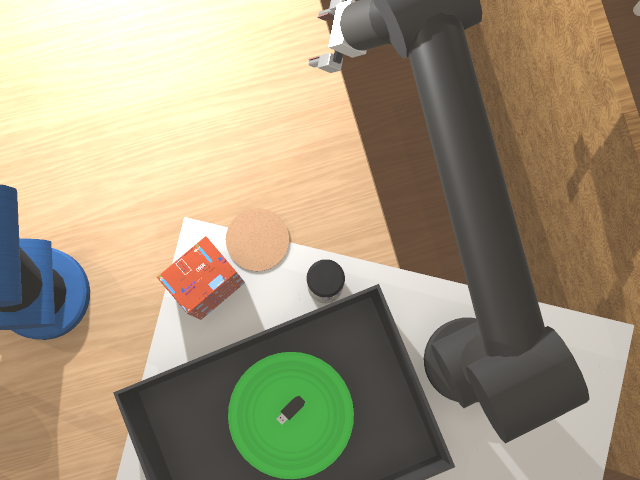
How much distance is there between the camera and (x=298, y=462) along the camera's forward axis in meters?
1.557

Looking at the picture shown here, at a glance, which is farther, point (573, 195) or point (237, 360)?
point (573, 195)

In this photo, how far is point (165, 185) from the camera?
162.4cm

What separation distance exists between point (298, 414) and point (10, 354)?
0.437m

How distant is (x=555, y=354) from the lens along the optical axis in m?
1.160

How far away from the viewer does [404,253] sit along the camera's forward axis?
8.144 feet

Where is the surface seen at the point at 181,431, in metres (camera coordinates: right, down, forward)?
(-0.203, 0.281, 1.574)

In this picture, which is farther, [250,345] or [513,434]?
[250,345]

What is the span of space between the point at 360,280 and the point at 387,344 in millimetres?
103

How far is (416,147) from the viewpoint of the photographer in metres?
2.513

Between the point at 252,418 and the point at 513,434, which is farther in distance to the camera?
the point at 252,418

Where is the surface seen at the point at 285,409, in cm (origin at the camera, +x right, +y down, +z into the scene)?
(-5.0, 24.7, 156.7)

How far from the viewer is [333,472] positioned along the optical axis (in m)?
1.567

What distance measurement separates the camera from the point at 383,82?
2.532 metres

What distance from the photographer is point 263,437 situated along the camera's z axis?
1569 mm

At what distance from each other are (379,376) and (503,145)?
838 mm

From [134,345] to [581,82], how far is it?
0.781m
